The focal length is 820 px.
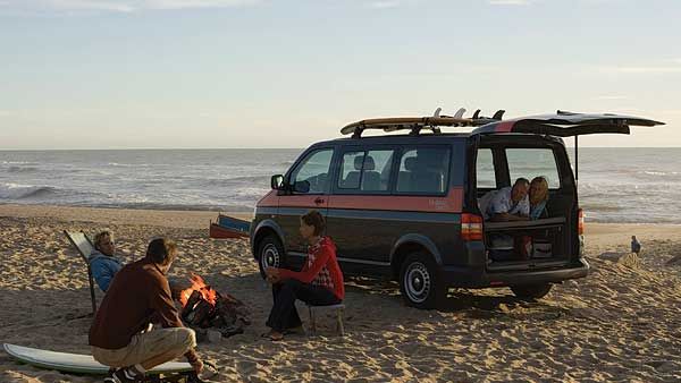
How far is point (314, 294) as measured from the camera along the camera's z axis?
7.44 metres

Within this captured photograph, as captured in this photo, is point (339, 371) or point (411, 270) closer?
point (339, 371)

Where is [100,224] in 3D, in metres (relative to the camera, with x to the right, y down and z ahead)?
(-6.16, 0.86, 20.98)

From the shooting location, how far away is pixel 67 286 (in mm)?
10266

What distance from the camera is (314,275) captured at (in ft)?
24.1

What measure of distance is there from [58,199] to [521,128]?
32.2m

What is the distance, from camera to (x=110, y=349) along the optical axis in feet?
17.5

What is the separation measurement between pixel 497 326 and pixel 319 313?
182 cm

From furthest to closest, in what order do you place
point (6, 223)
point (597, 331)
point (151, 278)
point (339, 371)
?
point (6, 223), point (597, 331), point (339, 371), point (151, 278)

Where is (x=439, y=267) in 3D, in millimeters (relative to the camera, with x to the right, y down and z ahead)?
(995, 768, 8195)

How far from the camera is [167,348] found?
541cm

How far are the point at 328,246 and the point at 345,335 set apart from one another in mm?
889

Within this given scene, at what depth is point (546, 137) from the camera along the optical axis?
347 inches

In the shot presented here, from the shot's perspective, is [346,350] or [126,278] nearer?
[126,278]

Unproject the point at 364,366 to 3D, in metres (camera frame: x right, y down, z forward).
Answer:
(0.19, 1.40, 6.52)

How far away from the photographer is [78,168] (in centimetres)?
7269

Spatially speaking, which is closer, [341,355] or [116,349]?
[116,349]

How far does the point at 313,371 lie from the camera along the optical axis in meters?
6.35

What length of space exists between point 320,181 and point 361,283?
1.52 meters

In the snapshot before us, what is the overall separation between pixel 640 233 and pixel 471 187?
52.5 feet

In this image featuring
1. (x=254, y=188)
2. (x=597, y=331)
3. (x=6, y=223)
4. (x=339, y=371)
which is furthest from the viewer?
(x=254, y=188)

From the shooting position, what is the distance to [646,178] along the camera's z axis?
177ft

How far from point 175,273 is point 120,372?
5996 millimetres
